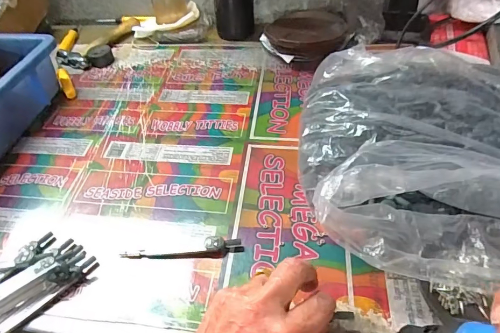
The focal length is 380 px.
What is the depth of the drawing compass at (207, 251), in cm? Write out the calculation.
Edge pixels: (121, 253), (244, 248)
Real size ≈ 11.4 cm
Size in the image = √((244 - 121)² + (253 - 248)²) = 123 px
Depth = focal length · real size / size in the image = 380 · 11.4 / 123 = 35.2 cm
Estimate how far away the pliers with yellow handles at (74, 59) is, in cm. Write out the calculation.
Edge pixels: (70, 28), (74, 98)
Real size ≈ 11.3 cm
Size in the image = √((74 - 70)² + (98 - 28)²) = 70 px
Depth = focal length · real size / size in the image = 380 · 11.3 / 70 = 61.3 cm
